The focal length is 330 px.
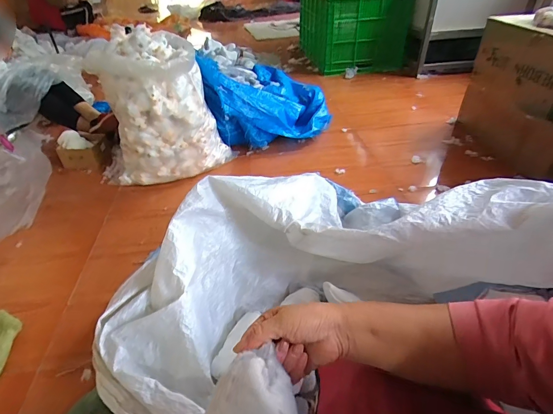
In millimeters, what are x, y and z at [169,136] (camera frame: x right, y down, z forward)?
(-418, -276, 1285)

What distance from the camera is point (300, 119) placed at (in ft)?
6.06

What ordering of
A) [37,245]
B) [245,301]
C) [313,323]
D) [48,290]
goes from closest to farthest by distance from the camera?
1. [313,323]
2. [245,301]
3. [48,290]
4. [37,245]

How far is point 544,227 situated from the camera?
1.995 ft

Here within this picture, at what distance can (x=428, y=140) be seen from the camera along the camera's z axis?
5.678ft

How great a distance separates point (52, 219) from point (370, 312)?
53.84 inches

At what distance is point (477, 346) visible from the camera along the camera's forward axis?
0.35 metres

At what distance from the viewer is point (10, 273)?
1090 mm

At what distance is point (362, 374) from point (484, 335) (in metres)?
0.14

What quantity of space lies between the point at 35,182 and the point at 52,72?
562 mm

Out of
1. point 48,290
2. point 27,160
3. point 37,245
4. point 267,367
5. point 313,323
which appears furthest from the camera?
point 27,160

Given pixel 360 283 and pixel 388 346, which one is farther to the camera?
pixel 360 283

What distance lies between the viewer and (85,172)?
1.51 m

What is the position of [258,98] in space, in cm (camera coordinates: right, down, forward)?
(-8.7, -52.2, 158.0)

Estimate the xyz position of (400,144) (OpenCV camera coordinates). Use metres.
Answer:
(0.631, -0.318, 1.682)

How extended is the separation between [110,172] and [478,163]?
1658 mm

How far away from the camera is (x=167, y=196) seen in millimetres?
1348

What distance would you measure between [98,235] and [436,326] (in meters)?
1.21

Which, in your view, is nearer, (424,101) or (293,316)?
(293,316)

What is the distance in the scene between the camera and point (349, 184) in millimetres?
1433

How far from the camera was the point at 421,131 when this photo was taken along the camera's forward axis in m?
1.78

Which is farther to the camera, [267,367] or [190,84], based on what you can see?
[190,84]

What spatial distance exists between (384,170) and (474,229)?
2.800 ft
